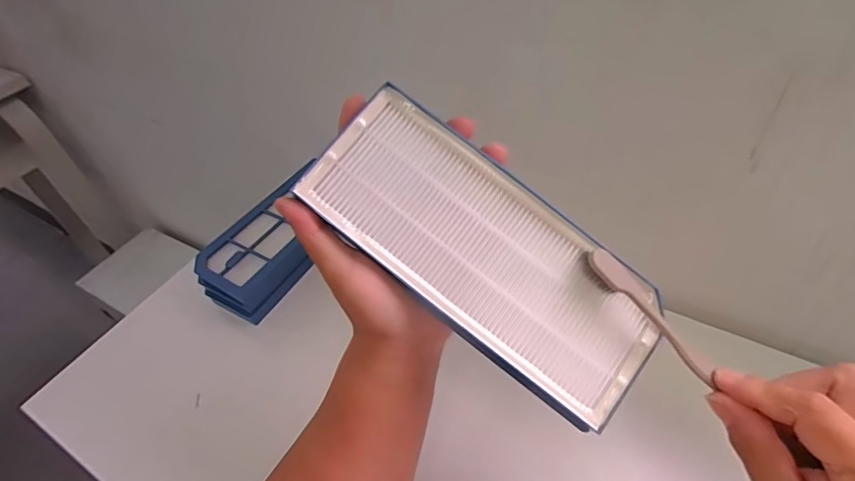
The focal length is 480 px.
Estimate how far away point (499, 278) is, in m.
0.254
